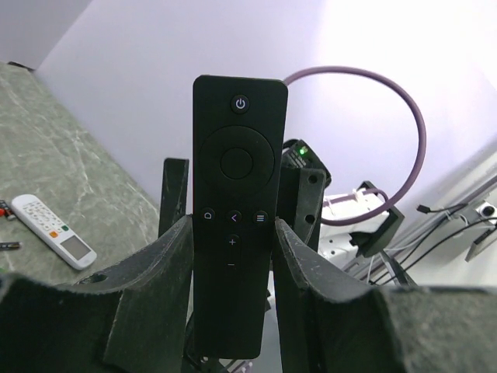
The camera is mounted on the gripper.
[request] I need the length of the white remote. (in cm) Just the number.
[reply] 14.5
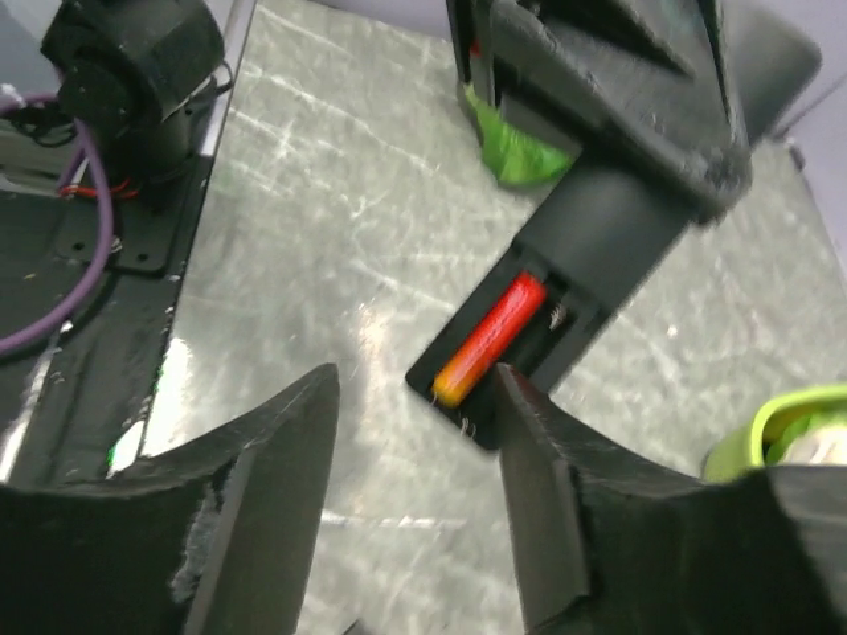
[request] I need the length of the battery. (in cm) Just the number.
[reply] 4.6
